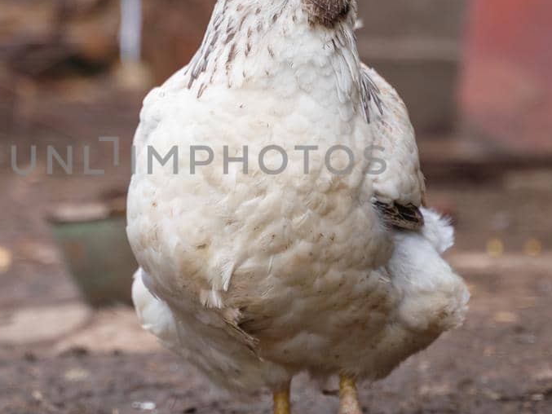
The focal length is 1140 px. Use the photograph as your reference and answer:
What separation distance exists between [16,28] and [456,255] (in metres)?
4.36

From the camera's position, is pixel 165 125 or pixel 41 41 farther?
pixel 41 41

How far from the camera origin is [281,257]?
8.38 feet

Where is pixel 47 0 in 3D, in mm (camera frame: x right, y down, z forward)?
(-1760, -1594, 8639)

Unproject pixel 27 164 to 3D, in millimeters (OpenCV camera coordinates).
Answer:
(-1774, -304, 8030)

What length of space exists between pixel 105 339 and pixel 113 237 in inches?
15.5

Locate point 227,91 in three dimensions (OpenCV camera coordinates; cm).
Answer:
(-11, -26, 260)

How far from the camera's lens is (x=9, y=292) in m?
5.18

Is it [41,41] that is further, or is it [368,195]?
[41,41]

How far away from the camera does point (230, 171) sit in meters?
2.53

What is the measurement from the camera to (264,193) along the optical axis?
2.52 meters

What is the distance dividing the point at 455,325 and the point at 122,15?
6663 mm

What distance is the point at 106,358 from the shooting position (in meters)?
4.09

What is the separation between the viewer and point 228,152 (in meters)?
2.54

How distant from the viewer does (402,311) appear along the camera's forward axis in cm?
281

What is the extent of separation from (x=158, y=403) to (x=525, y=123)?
3.98m

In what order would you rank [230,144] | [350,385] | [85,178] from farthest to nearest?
1. [85,178]
2. [350,385]
3. [230,144]

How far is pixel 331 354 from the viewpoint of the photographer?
2.81 meters

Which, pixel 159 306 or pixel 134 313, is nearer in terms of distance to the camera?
pixel 159 306

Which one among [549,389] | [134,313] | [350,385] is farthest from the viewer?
[134,313]

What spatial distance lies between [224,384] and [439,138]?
15.3 feet

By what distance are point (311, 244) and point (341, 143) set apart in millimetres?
241

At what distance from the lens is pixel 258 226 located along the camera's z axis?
2531 millimetres
